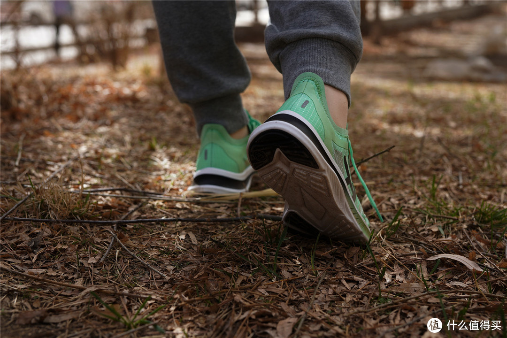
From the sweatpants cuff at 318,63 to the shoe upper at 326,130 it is 105 millimeters.
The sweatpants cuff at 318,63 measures 110 millimeters across.
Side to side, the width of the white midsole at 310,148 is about 87 millimeters.
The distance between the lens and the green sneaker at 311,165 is 743 millimeters.
